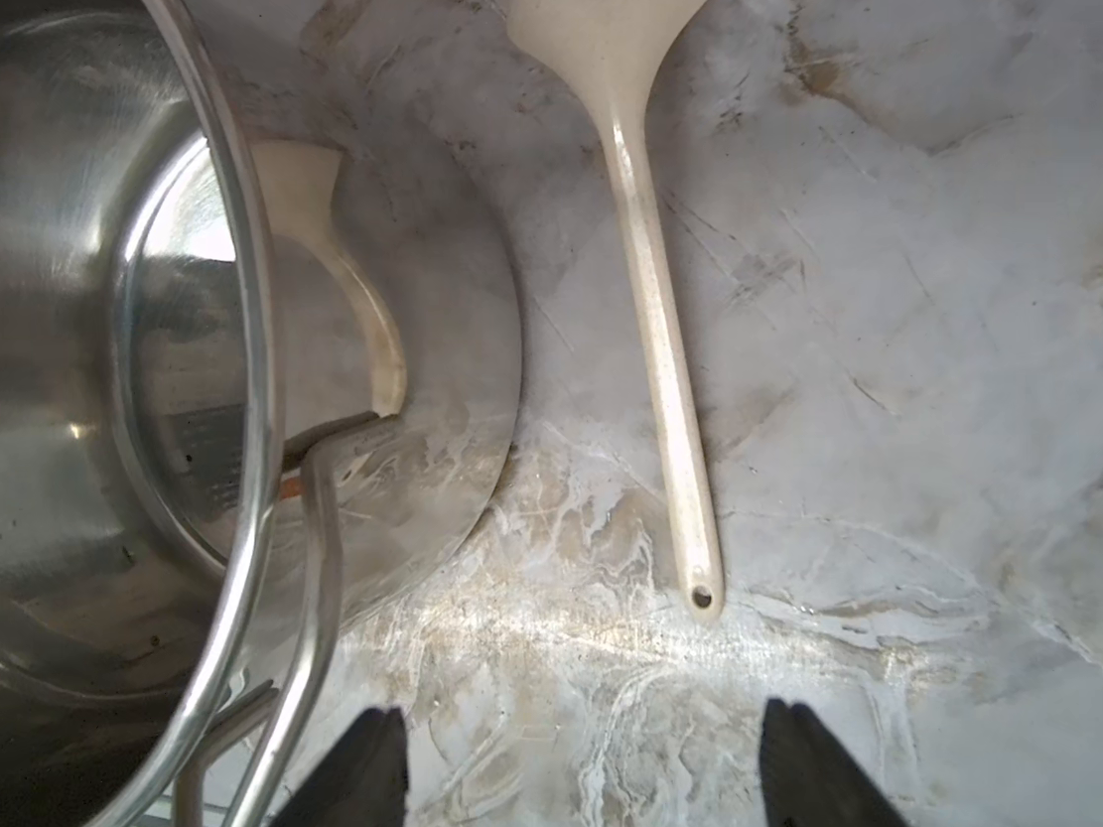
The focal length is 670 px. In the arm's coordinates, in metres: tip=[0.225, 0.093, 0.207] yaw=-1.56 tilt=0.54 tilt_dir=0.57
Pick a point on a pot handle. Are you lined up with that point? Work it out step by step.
Pot handle: pixel (295, 696)
Where the gripper would land: (731, 485)
Offset right in the picture ≈ -0.072 m
Offset up in the picture ≈ -0.016 m
Picture right, in the arm's axes = (cos(yaw), sin(yaw)) = (cos(-1.56), sin(-1.56)) = (0.011, -1.000)
Picture up, in the arm's axes = (-sin(yaw), cos(yaw)) = (1.000, 0.011)
Move = offset right · picture right + offset up · picture up = -0.072 · (0.011, -1.000) + (-0.016) · (1.000, 0.011) = (-0.017, 0.072) m
Goal = tip + move = (0.225, 0.093) + (-0.017, 0.072) = (0.208, 0.165) m
Distance to move = √((-0.017)² + 0.072²) = 0.074 m
Lined up (within 0.02 m)? 0.074 ≥ 0.02, so no
